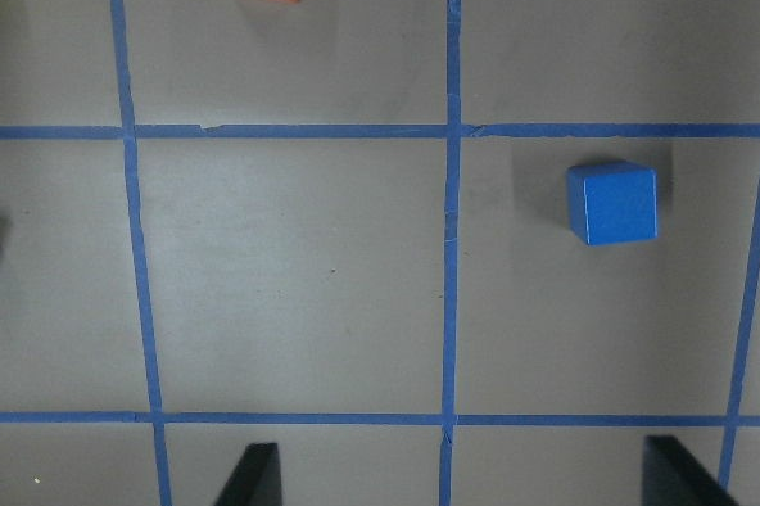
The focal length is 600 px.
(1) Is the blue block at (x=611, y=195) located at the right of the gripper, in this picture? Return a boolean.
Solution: True
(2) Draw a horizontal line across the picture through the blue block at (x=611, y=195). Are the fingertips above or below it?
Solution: Below.
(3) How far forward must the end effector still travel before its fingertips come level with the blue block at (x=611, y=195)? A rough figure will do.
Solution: 26 centimetres.
